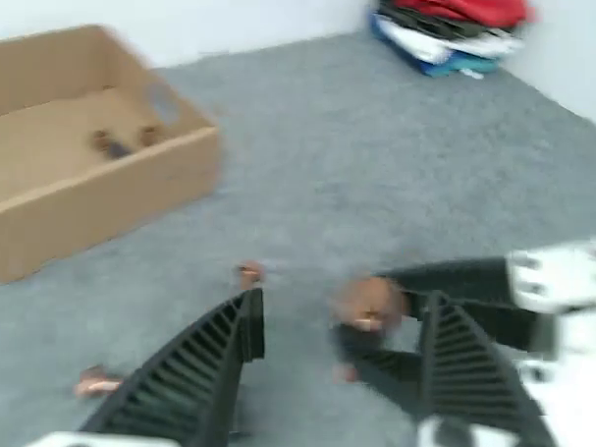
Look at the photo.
pixel (432,18) z distance from camera:
609 millimetres
excess range of pixel (15,238) relative to pixel (469,327):
181 millimetres
range to pixel (369,396):
301 millimetres
pixel (172,9) distance to camera:
491 millimetres
Euclidean distance pixel (424,116) to pixel (469,327):
483 millimetres
viewer distance to pixel (424,116):
545 millimetres
